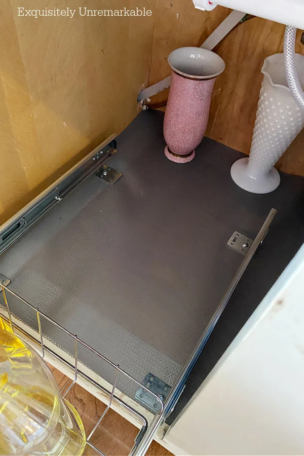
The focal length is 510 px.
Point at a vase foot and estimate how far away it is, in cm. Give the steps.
Location: (254, 180)
Edges: (230, 170), (278, 186)
Span in the image = sqrt((278 - 230)^2 + (186 - 170)^2) = 51 px
True span: about 9.4 cm
Distance = focal length * true span / span in the image = 510 * 9.4 / 51 = 94.0 cm
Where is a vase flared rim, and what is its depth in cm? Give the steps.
Location: (196, 63)
Edges: (167, 59), (224, 67)
Span in the image = sqrt((224 - 167)^2 + (67 - 59)^2) = 58 px
True span: about 10.2 cm
Distance = focal length * true span / span in the image = 510 * 10.2 / 58 = 89.7 cm
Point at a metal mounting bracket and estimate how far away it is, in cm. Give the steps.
Location: (154, 389)
Edges: (146, 406), (159, 378)
Span in the image = sqrt((159 - 146)^2 + (406 - 378)^2) = 31 px
True span: about 4.2 cm
Distance = focal length * true span / span in the image = 510 * 4.2 / 31 = 69.1 cm
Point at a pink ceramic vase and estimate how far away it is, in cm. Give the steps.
Location: (189, 100)
Edges: (178, 162), (199, 48)
Span in the image = sqrt((199 - 178)^2 + (162 - 48)^2) = 116 px
True span: about 20.6 cm
Distance = focal length * true span / span in the image = 510 * 20.6 / 116 = 90.6 cm
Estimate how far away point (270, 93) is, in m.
0.816
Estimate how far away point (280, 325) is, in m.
0.491
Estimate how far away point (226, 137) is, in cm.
101.6
